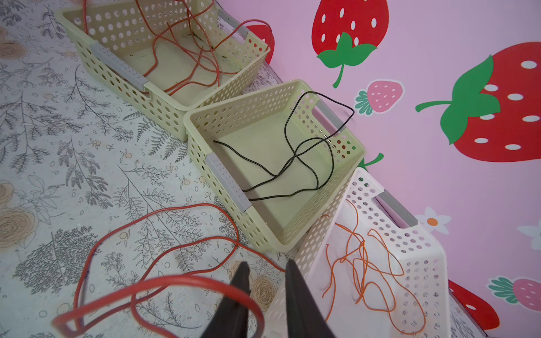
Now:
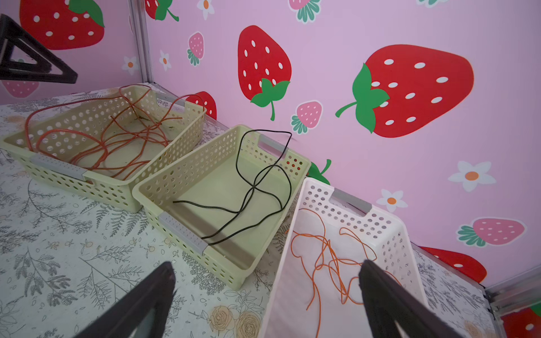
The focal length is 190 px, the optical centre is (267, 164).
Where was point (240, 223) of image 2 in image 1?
[275, 188]
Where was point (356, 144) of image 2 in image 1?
[423, 149]
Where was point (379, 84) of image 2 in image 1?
[496, 89]
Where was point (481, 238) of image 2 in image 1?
[516, 296]
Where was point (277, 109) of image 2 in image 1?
[346, 76]
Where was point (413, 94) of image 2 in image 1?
[537, 117]
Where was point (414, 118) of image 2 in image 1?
[518, 147]
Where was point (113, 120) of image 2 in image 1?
[168, 28]
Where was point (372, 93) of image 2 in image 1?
[478, 98]
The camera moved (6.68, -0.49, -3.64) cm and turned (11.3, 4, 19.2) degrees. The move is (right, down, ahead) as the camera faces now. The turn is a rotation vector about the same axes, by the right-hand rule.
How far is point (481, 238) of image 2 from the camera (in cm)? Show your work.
In image 1: (516, 296)
Lens distortion: small, but non-square pixels can throw off triangulation
Depth by eye ≈ 40.0 cm
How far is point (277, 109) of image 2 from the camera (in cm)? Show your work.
In image 1: (346, 76)
Lens distortion: small, but non-square pixels can throw off triangulation
Depth by eye ≈ 53.0 cm
